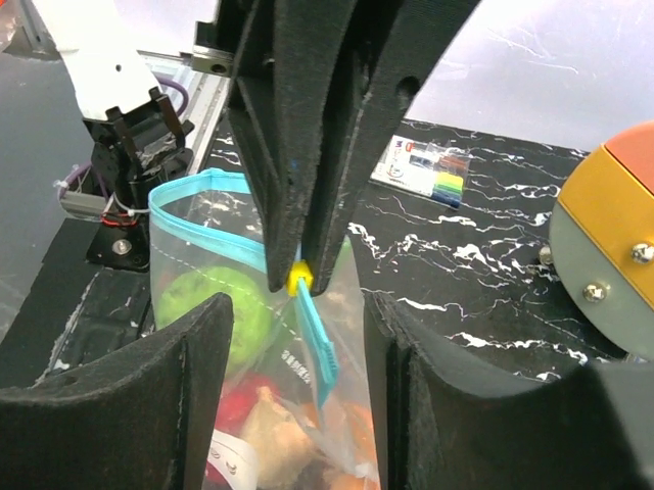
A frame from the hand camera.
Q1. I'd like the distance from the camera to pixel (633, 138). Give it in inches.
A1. Depth: 16.7 inches.

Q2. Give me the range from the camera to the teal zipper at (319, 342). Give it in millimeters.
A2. 148 millimeters from the camera.

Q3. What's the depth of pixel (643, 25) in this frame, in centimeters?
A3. It's roughly 61.4 centimeters from the lens.

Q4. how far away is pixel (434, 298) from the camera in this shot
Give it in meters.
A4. Around 0.519 meters.

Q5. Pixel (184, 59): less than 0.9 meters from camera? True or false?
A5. true

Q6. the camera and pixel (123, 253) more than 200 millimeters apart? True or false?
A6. true

